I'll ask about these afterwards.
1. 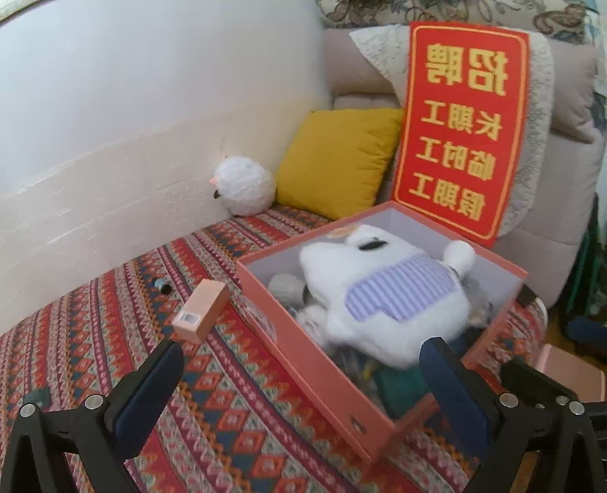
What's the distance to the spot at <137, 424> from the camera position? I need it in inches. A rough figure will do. Around 2 in
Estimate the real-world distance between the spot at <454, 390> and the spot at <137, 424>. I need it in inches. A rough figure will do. Around 4 in
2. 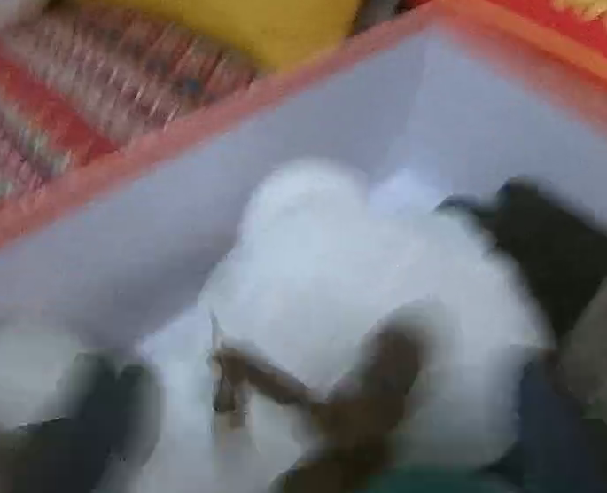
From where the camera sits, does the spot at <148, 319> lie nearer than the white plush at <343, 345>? No
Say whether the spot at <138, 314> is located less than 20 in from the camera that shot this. Yes
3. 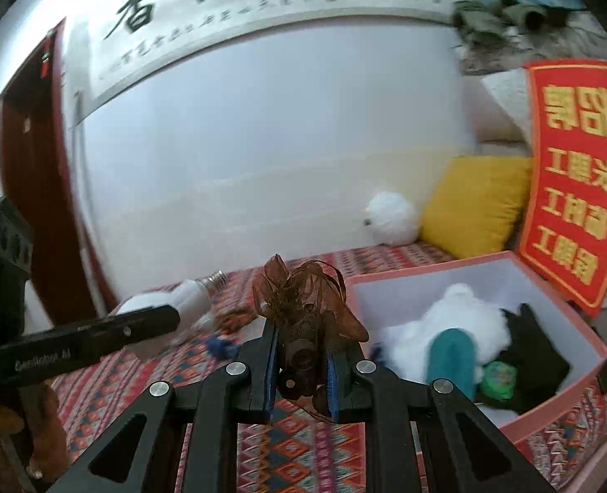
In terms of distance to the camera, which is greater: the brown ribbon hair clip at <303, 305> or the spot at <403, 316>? The spot at <403, 316>
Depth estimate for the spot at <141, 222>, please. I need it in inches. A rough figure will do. Around 35 in
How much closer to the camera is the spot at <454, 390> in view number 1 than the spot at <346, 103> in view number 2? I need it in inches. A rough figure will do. 11 in
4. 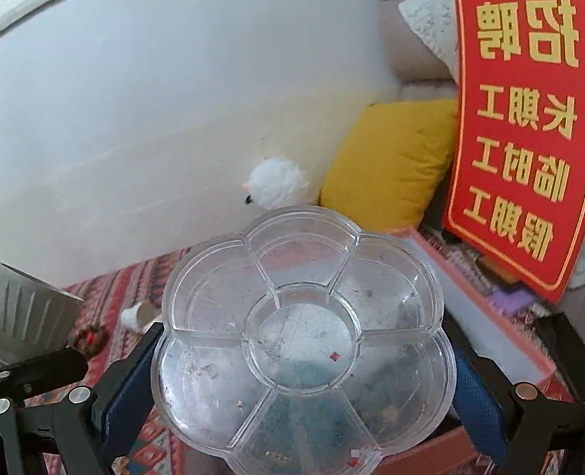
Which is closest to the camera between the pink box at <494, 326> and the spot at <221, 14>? The pink box at <494, 326>
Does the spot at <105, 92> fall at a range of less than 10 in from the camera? No
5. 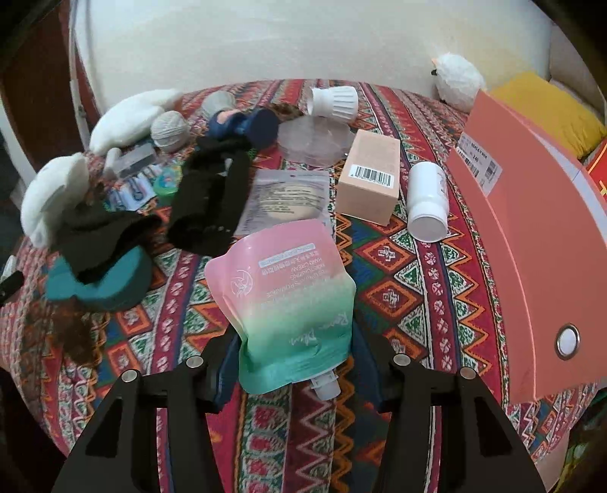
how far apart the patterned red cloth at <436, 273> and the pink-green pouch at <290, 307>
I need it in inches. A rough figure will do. Around 6 in
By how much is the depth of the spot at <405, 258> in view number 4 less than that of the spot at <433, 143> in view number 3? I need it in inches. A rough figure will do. 28 in
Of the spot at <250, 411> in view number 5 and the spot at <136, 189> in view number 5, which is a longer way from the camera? The spot at <136, 189> in view number 5
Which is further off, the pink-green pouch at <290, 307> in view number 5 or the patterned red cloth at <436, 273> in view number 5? The patterned red cloth
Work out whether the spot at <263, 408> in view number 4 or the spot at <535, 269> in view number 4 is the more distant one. The spot at <535, 269> in view number 4
